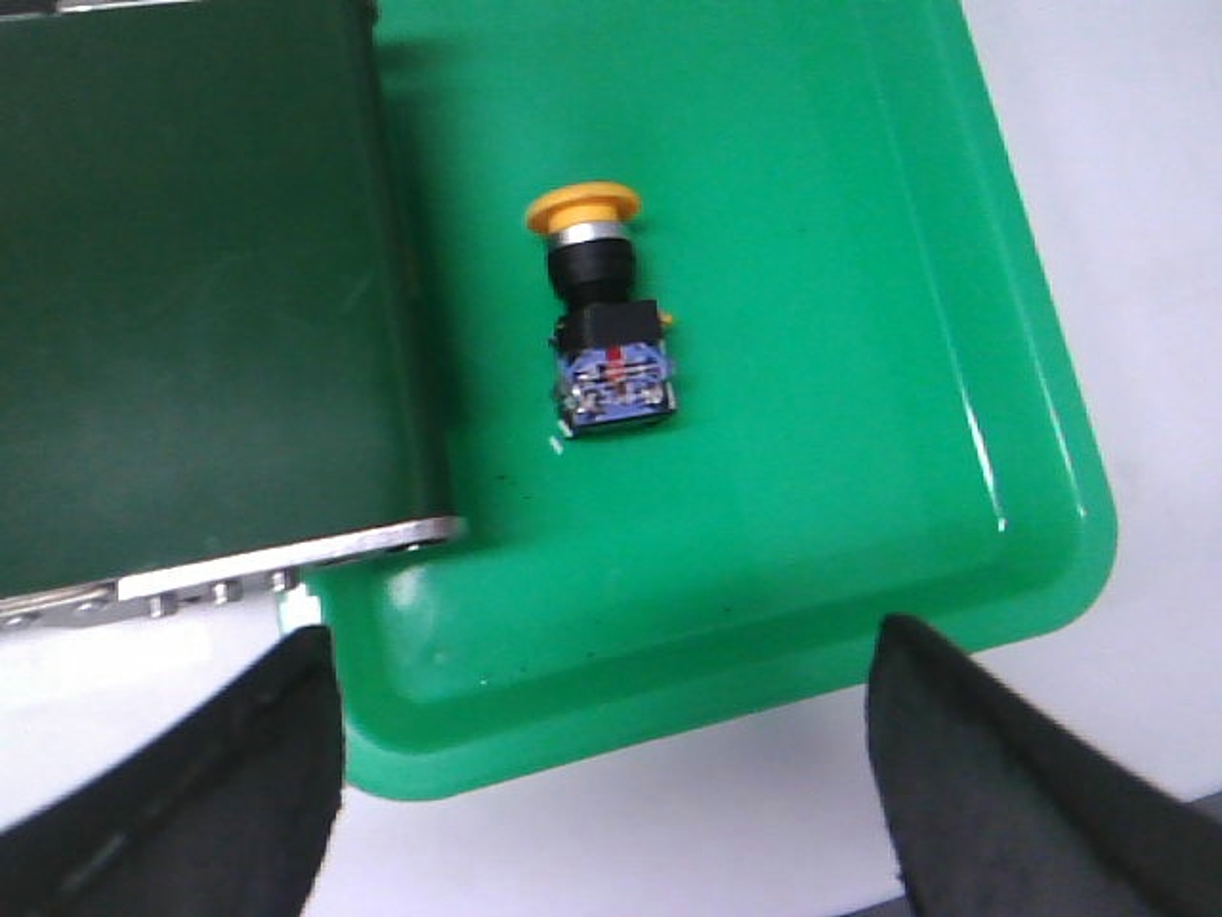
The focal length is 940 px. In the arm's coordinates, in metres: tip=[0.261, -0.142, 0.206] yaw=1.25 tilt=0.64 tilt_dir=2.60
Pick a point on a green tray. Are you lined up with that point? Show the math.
Green tray: at (875, 449)
Spot straight below the gripper: (534, 696)
Error right in the image ~ 0.122 m
Error up in the image ~ 0.083 m
Image right, in the arm's axes = (cos(yaw), sin(yaw)) = (cos(1.25), sin(1.25)) = (0.315, 0.949)
Image up, in the arm's axes = (-sin(yaw), cos(yaw)) = (-0.949, 0.315)
Move = error right * image right + error up * image up = 0.122 * (0.315, 0.949) + 0.083 * (-0.949, 0.315) = (-0.040, 0.142) m
Target = tip + move = (0.261, -0.142) + (-0.040, 0.142) = (0.221, 0.000) m
Distance to move = sqrt((-0.040)**2 + 0.142**2) = 0.148 m
Lined up (within 0.02 m)? 0.148 >= 0.02, so no
